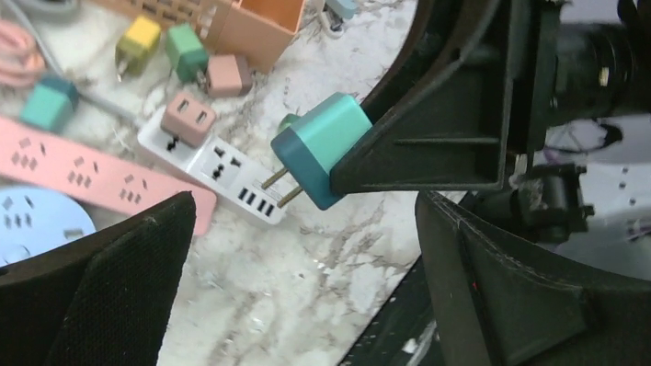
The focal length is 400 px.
Which side of the white power strip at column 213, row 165 is the teal plug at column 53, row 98 not on, left or right?
Right
Asked to hand over the left-hand one of the two as seen in the picture, which would you give, the teal plug or the white power strip?
The teal plug
